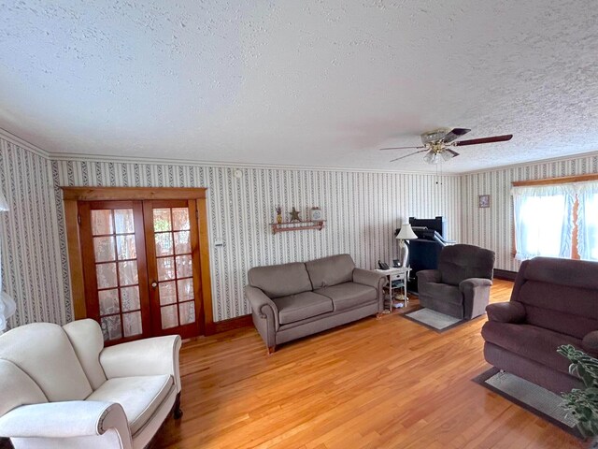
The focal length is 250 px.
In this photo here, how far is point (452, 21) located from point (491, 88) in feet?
2.94

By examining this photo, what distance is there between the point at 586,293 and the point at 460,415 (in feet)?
5.27

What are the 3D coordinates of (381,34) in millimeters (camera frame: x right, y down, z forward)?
(361, -830, 1108)

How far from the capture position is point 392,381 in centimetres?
244

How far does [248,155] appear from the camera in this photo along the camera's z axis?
130 inches

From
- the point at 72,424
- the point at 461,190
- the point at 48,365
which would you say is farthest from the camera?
the point at 461,190

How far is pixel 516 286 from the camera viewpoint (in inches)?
109

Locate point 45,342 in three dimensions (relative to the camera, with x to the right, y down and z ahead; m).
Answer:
(-1.73, 0.80, 1.73)

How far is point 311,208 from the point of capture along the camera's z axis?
4.32m

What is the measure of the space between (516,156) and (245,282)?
4.77 m

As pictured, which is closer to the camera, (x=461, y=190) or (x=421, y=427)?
(x=421, y=427)

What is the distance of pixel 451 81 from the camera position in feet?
5.14

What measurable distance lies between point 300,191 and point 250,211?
0.91 meters

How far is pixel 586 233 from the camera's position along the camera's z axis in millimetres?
4184

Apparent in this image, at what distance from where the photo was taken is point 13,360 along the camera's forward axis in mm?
1510

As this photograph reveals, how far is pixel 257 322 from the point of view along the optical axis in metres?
3.38

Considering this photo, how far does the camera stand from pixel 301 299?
11.1 feet

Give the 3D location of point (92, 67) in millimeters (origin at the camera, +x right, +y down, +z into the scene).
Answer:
(-1022, -777, 1260)

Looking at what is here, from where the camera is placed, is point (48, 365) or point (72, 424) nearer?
point (72, 424)

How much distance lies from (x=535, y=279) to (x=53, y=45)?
4.03 meters

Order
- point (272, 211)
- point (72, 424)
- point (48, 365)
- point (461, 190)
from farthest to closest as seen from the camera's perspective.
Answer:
point (461, 190)
point (272, 211)
point (48, 365)
point (72, 424)

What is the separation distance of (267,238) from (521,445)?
10.8 ft

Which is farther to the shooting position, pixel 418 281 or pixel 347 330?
pixel 418 281
